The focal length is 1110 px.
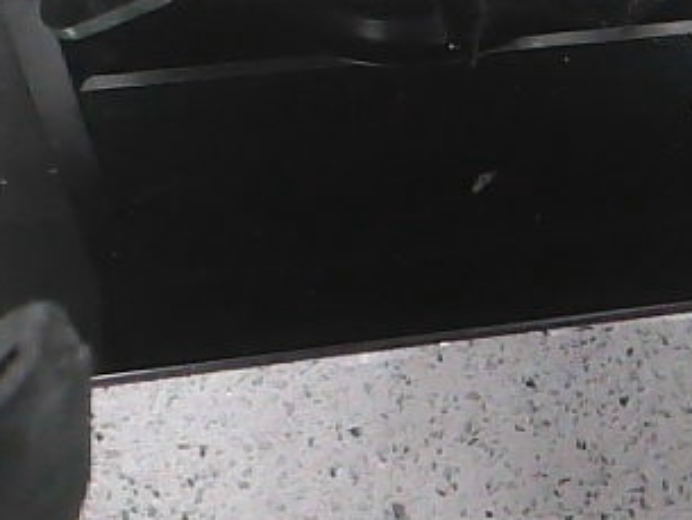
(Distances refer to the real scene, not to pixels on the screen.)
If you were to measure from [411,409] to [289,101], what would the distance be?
10.4 cm

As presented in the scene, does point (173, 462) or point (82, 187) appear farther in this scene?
point (82, 187)

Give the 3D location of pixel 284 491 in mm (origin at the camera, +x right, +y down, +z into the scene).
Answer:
(-15, 56, 283)

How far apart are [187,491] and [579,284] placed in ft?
0.382

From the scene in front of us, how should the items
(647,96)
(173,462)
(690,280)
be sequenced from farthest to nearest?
(647,96), (690,280), (173,462)

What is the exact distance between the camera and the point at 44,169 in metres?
0.328

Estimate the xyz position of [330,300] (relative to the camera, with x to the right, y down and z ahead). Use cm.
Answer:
(-0.4, 1.1, 30.5)

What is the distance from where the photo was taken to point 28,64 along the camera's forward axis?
346mm

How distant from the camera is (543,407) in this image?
0.293m

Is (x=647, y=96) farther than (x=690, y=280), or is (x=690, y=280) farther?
(x=647, y=96)

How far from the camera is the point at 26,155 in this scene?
330 mm

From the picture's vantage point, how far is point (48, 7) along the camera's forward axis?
35.8 centimetres

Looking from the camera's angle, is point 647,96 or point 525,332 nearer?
point 525,332

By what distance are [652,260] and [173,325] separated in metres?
0.133

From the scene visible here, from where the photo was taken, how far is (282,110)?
0.337 m

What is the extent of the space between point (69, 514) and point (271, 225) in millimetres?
210

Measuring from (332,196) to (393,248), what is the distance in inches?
0.97

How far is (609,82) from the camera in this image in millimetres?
341

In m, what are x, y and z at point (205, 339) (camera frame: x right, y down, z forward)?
(-0.037, 0.021, 0.300)

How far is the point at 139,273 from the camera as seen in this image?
1.017 feet

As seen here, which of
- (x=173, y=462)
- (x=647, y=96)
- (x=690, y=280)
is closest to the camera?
(x=173, y=462)

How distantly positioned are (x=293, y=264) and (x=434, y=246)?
0.040 meters

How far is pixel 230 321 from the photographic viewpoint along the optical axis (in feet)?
0.994
